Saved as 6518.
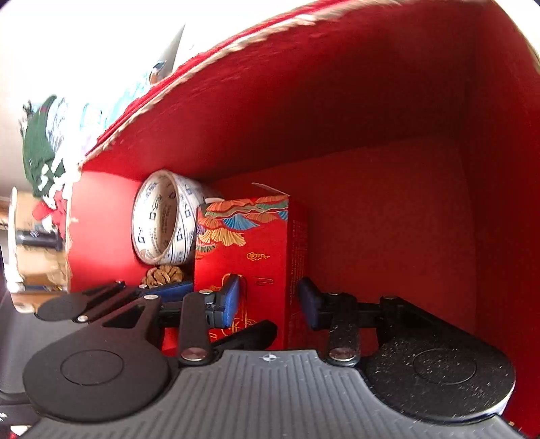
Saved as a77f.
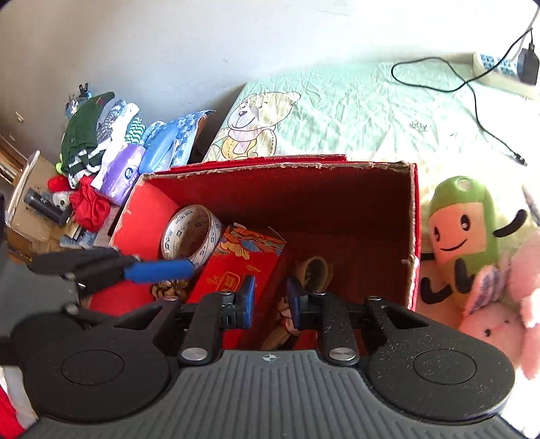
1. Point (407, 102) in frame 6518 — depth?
about 11.1 cm
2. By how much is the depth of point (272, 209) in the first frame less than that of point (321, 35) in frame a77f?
25.9 cm
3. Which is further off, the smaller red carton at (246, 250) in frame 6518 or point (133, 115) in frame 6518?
the smaller red carton at (246, 250) in frame 6518
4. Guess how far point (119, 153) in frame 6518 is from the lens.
about 16.2 cm
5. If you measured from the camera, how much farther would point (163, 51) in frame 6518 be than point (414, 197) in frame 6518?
about 31.4 cm
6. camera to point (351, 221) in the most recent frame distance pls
about 24.3 cm
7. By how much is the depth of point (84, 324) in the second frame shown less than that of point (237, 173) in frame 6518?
13.0 cm
